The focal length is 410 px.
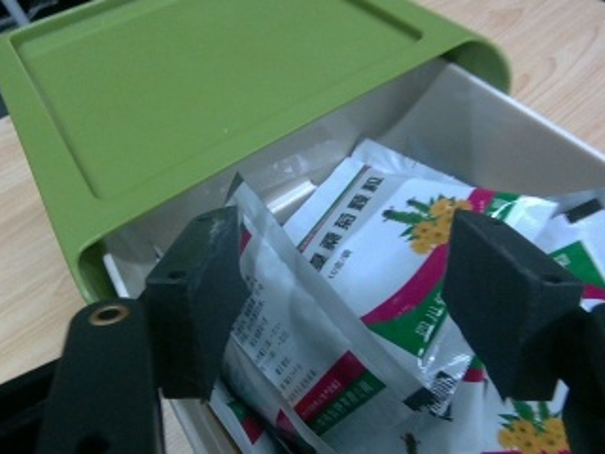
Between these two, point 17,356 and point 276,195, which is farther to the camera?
point 17,356

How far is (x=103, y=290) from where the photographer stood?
10.2cm

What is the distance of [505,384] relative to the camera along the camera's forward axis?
0.243 ft

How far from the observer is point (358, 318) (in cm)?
11.5

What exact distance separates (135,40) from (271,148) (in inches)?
2.75

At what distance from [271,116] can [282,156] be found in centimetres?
3.0

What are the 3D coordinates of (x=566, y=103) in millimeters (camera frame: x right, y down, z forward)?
(194, -91, 298)

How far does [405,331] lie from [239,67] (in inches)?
3.98

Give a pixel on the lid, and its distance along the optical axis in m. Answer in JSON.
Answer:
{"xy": [218, 97], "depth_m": 0.131}

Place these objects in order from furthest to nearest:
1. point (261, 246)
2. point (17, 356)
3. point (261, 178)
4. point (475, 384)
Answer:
point (17, 356), point (261, 178), point (261, 246), point (475, 384)

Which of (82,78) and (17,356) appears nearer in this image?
(82,78)

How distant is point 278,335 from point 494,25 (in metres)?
0.362

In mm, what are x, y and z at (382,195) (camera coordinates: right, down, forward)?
(29, -11, 147)

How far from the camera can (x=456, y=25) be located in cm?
13.9

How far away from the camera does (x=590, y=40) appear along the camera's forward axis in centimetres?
33.8

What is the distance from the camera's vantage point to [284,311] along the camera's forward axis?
12.5 centimetres

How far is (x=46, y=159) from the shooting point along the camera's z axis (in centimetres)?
11.6

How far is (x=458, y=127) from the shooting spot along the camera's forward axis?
0.505 ft
